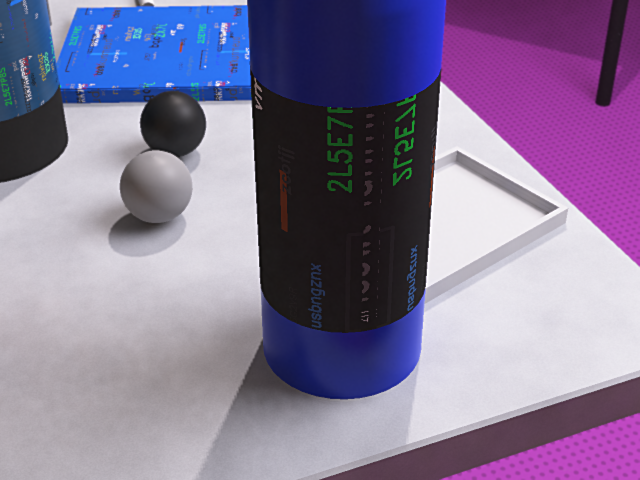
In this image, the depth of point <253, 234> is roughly 58.4cm.
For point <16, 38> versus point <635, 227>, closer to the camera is point <16, 38>.
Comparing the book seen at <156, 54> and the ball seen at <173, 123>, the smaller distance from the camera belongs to the ball.
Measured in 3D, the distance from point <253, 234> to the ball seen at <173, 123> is 9.0cm.
